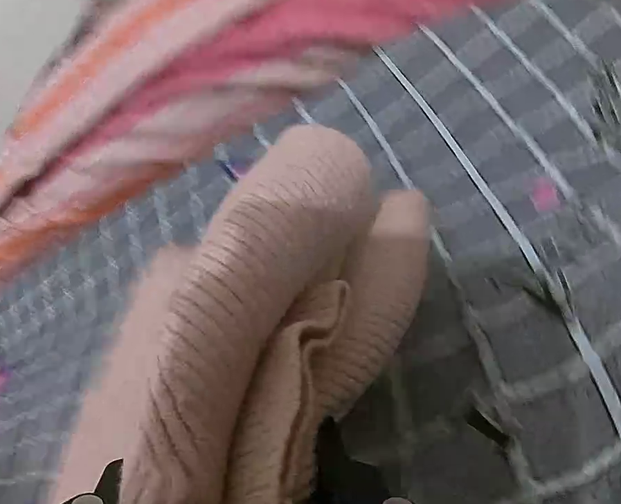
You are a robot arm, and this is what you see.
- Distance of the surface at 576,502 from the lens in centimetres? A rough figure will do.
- The picture puts the surface at 576,502 at a depth of 10 cm.
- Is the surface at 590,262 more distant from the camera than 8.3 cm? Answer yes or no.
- yes
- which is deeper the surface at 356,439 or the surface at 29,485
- Looking at the surface at 356,439 and the surface at 29,485, the one further back is the surface at 29,485.
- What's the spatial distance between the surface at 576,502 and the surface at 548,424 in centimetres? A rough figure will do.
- In the real scene, the surface at 576,502 and the surface at 548,424 are separated by 3 cm, point to point.
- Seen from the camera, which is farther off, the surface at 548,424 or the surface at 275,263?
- Seen from the camera, of the surface at 548,424 and the surface at 275,263 the further one is the surface at 548,424.
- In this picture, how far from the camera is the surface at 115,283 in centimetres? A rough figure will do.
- The camera depth at the surface at 115,283 is 41 cm.
